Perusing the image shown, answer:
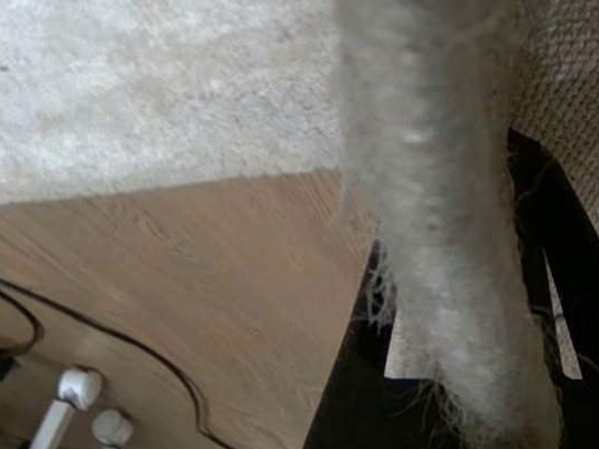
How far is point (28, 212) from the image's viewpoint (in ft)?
2.254

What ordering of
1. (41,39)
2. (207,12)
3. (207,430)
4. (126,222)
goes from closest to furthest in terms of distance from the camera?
(207,12)
(41,39)
(126,222)
(207,430)

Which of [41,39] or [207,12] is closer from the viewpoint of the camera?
[207,12]

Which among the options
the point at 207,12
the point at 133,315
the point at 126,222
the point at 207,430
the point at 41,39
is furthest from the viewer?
the point at 207,430

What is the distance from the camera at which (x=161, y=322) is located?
83.2 cm

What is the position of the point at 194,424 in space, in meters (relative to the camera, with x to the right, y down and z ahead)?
(-0.150, 0.299, 1.142)

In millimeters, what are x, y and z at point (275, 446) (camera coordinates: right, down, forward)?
(-30, 332, 1128)

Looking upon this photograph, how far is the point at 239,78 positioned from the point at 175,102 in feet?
0.194

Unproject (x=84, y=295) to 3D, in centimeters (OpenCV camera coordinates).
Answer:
(-22.4, 7.5, 82.7)

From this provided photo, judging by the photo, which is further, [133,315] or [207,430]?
[207,430]

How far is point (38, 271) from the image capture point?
801 mm

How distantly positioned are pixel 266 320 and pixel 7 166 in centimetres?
28.1

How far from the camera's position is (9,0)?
44.3 cm

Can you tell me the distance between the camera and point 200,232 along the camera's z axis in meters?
0.633

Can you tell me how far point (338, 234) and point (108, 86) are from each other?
0.200 meters

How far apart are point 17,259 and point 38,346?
0.254 meters

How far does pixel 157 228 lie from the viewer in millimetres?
647

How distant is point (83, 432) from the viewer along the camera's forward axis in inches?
48.47

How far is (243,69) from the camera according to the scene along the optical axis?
434 millimetres

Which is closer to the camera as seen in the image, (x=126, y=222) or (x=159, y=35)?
(x=159, y=35)

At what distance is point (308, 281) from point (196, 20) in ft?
0.990

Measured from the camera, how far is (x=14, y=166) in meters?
0.607

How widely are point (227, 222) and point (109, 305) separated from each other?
0.277 metres
